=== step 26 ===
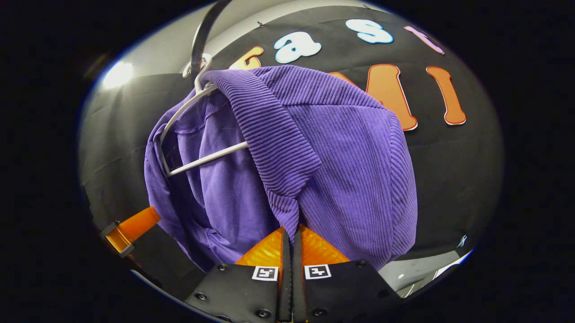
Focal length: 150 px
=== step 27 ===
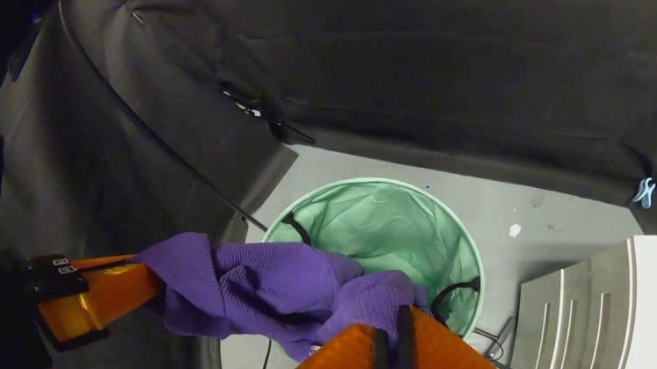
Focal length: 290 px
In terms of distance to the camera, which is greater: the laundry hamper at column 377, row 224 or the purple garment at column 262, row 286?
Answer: The laundry hamper.
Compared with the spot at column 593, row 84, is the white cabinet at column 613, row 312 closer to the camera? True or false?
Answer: True.
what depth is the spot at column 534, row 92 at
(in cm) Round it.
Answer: About 56 cm.
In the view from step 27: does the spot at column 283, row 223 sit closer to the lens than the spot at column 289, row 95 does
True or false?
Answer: True.
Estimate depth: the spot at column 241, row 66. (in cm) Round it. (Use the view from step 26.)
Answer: About 66 cm.
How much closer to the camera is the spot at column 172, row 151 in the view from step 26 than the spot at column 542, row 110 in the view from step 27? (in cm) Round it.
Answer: 39 cm.
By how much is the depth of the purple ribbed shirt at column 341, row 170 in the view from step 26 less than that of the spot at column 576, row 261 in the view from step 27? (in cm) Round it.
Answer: 55 cm.
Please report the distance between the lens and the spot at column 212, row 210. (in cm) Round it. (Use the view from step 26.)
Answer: About 19 cm.
